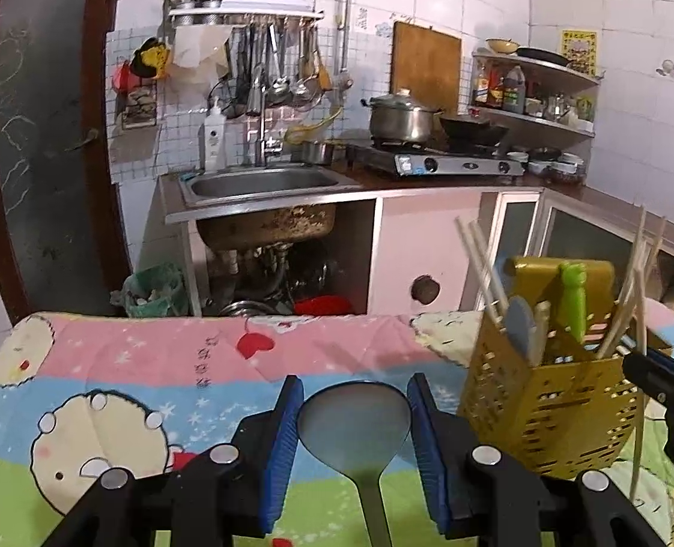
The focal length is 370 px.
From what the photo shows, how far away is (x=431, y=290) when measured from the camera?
1473mm

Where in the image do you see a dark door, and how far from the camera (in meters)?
(48,152), 1.031 meters

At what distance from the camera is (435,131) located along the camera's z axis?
156.9cm

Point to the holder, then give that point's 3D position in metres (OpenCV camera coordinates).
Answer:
(552, 411), at (0.136, 0.086, 0.195)

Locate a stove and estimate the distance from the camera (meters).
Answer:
(431, 161), 1.232 meters

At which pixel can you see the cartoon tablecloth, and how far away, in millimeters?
(113,392), 300 millimeters

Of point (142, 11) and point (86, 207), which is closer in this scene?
point (142, 11)

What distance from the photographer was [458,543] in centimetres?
19.7

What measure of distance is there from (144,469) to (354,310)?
45.44 inches

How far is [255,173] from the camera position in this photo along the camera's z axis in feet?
4.01

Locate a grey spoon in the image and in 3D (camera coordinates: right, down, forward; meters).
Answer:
(354, 428), at (0.005, 0.047, 0.107)

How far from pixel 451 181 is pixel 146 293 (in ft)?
3.94

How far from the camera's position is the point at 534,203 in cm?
150.4

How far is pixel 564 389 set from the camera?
188mm

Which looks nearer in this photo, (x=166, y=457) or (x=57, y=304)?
(x=166, y=457)

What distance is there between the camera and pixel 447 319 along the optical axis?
17.23 inches

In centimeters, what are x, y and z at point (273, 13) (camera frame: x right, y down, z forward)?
(-25.0, -98.2, 113.5)

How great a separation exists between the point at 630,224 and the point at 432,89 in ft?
3.68

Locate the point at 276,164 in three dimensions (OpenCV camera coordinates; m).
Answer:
(-0.236, -0.424, 1.393)

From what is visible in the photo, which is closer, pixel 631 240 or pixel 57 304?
pixel 631 240

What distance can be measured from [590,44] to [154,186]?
2368 mm

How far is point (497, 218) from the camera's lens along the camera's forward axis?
141.3cm

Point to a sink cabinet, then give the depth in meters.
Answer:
(263, 194), 0.963 meters
